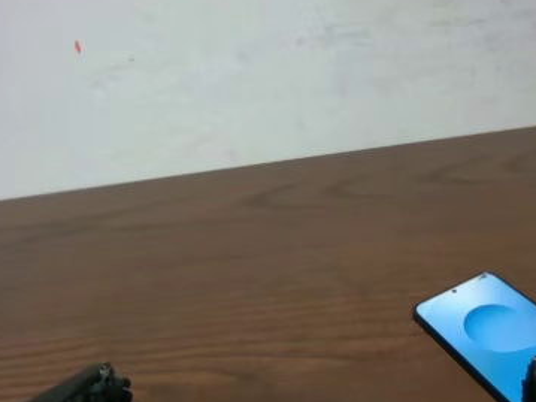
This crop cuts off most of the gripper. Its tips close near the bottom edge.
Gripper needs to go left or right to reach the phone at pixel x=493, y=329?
right

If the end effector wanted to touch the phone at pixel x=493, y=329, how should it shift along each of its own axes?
right 110 millimeters, down 133 millimeters and forward 189 millimeters

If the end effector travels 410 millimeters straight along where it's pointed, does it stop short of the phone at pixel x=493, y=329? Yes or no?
no

